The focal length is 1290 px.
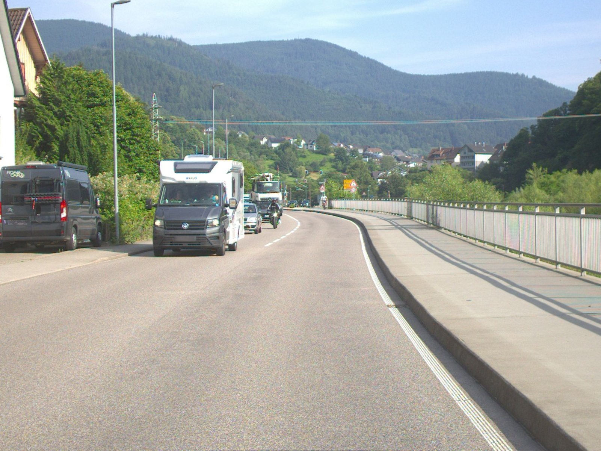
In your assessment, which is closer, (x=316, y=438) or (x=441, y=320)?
(x=316, y=438)

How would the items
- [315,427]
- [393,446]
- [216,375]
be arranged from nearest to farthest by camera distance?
[393,446]
[315,427]
[216,375]

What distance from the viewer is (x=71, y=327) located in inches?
615

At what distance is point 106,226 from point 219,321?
77.5 feet

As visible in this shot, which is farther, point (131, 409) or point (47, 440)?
point (131, 409)

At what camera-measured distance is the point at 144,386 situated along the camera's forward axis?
35.3 ft

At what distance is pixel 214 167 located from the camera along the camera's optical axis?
38700mm

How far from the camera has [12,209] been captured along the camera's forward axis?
36.1 m

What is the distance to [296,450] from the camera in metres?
8.07

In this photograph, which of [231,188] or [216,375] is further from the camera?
[231,188]

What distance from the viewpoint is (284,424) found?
29.5 ft

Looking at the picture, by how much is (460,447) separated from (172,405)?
250cm

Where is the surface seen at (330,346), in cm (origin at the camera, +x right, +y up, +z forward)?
(33, -130, 1389)

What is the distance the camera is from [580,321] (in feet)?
47.1

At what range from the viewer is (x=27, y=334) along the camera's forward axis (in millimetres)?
14721

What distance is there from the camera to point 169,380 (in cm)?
1108

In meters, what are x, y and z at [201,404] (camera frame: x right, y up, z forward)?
(-0.75, -1.35, 9.75)

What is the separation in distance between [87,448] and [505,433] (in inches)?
110

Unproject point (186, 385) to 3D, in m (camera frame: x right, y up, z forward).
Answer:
(-0.96, -1.33, 10.80)

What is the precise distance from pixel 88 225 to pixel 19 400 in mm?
28058

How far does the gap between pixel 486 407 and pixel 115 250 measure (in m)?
27.4

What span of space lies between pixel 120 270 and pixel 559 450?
20.7 metres

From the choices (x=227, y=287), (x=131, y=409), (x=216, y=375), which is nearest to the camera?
(x=131, y=409)
